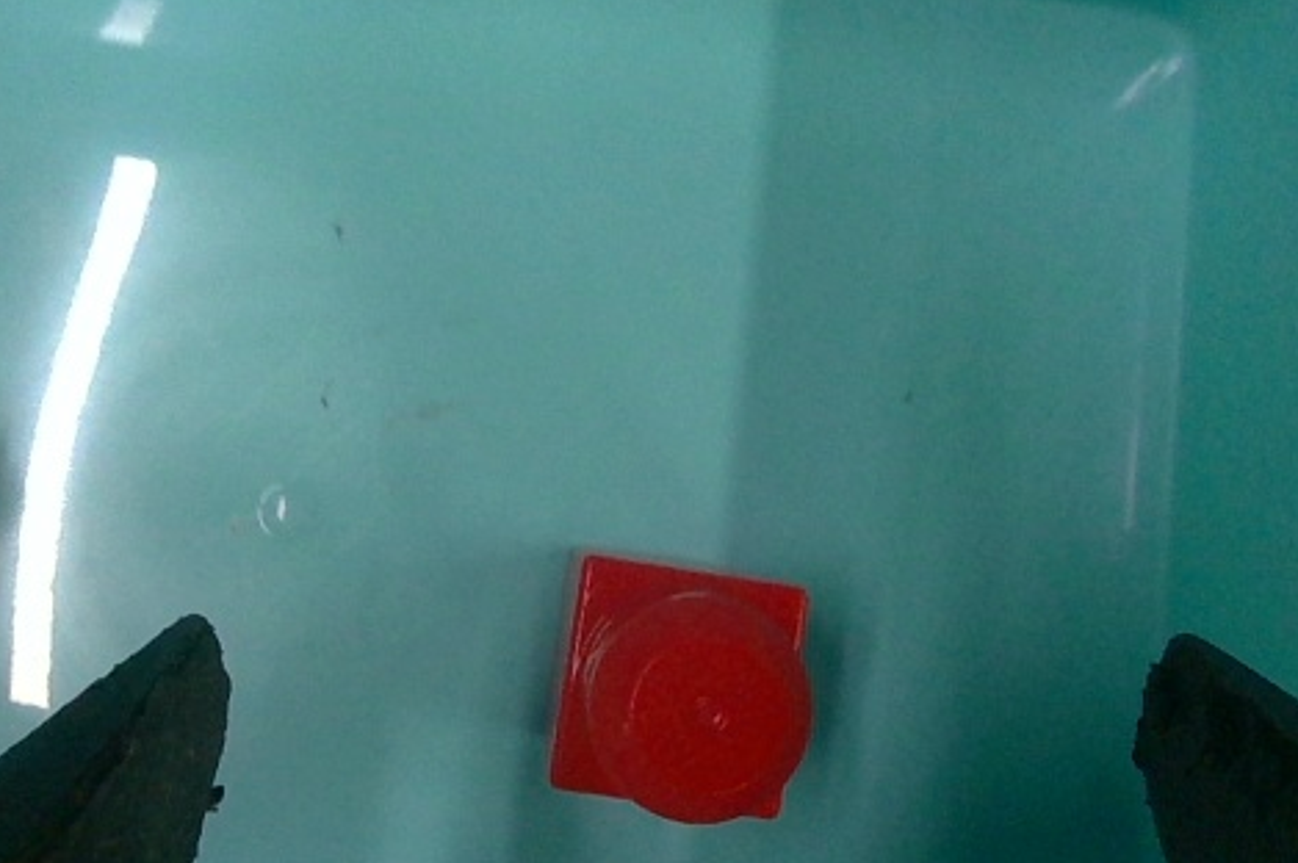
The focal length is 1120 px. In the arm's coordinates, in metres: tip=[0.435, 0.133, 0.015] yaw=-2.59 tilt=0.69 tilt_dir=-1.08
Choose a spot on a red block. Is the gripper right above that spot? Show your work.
Red block: pixel (684, 690)
Going straight down, the gripper lands at: (638, 645)
Offset right in the image: about 0.005 m
Offset up in the image: about -0.005 m
Image right, in the arm's axes = (cos(yaw), sin(yaw)) = (cos(-2.59), sin(-2.59)) = (-0.852, -0.524)
Image up, in the arm's axes = (-sin(yaw), cos(yaw)) = (0.524, -0.852)
Move = offset right * image right + offset up * image up = 0.005 * (-0.852, -0.524) + (-0.005) * (0.524, -0.852) = (-0.007, 0.002) m
Target = tip + move = (0.435, 0.133) + (-0.007, 0.002) = (0.428, 0.135) m
Distance to move = sqrt((-0.007)^2 + 0.002^2) = 0.007 m
Lined up (within 0.02 m)? 0.007 < 0.02, so yes
